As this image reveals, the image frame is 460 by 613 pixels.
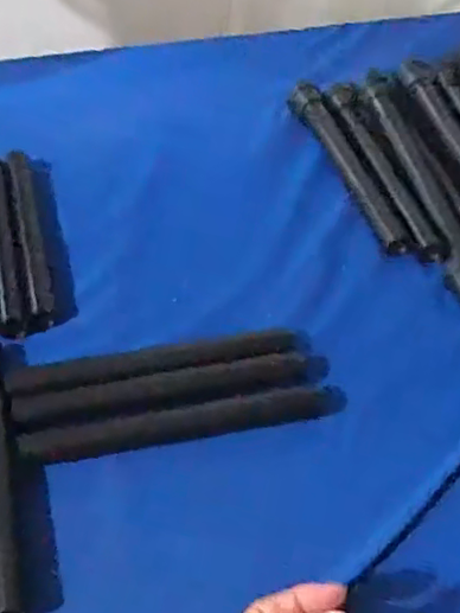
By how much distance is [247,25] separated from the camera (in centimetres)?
122.9

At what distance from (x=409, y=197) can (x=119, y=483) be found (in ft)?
1.288

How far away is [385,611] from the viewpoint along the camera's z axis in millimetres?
439

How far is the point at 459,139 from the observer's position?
2.419ft

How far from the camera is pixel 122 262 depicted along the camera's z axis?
645 mm

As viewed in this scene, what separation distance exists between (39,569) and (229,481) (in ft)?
0.491

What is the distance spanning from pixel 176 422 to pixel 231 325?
0.111 meters

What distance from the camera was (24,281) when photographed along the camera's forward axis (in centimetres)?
60.8

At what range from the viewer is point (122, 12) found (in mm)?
1143

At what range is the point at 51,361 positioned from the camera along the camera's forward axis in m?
0.551

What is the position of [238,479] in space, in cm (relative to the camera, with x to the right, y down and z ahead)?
(0.5, 12.8, 51.7)

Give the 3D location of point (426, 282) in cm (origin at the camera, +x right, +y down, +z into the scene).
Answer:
(16.5, -1.6, 64.3)

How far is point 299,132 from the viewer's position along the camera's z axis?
79.9 centimetres

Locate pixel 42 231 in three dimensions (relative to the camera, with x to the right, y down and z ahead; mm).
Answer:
(-175, -66, 658)

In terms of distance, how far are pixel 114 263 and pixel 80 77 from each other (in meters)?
0.448

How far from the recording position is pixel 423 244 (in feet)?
2.204

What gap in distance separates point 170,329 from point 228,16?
773mm
